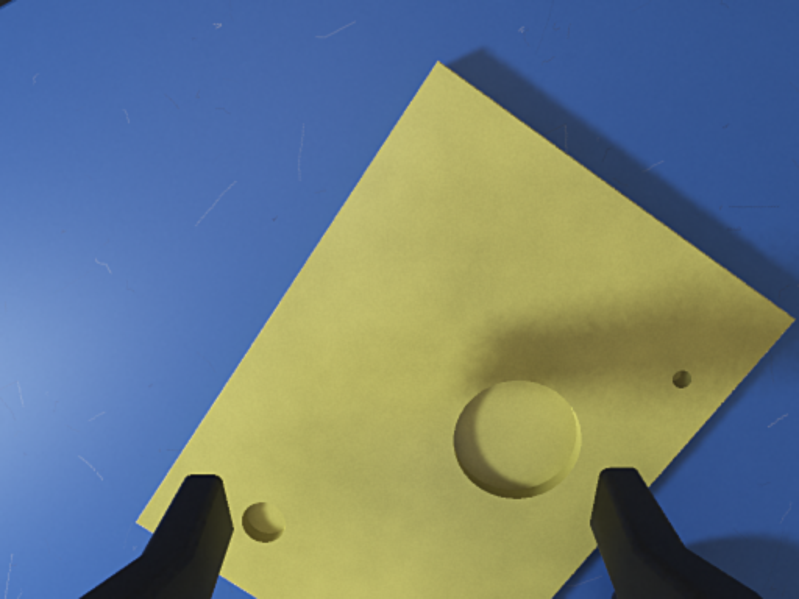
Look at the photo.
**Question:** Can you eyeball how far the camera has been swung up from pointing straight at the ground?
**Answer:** 11°

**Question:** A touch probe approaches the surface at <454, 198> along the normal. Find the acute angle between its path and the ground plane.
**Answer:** 90°

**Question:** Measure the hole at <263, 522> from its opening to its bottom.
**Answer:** 6 millimeters

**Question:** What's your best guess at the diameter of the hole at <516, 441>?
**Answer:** 45 millimeters

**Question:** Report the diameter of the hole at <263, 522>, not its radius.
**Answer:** 17 millimeters

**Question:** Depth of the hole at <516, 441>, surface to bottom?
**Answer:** 6 millimeters

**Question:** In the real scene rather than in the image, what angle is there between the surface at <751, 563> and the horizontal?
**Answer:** 0°

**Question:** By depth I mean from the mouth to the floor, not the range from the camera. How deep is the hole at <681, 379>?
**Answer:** 8 millimeters

